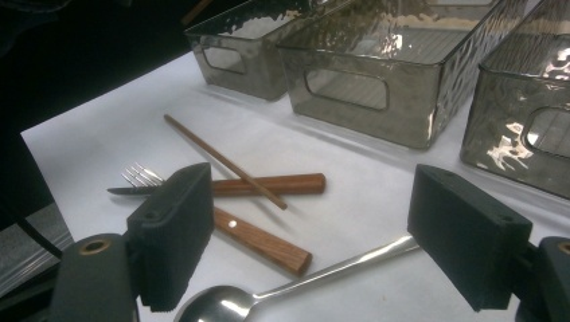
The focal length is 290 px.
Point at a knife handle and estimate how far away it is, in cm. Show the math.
Position in the image: (292, 258)
Edges: (255, 250), (265, 230)
Apparent size = √((265 − 255)² + (250 − 230)²) = 22 px
Actual size ≈ 1.4 cm
Depth = focal length × actual size / apparent size = 290 × 1.4 / 22 = 18.5 cm
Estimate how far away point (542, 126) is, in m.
0.19
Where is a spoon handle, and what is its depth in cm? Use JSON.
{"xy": [405, 244], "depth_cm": 18.3}
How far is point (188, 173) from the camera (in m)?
0.09
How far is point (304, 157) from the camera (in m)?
0.27
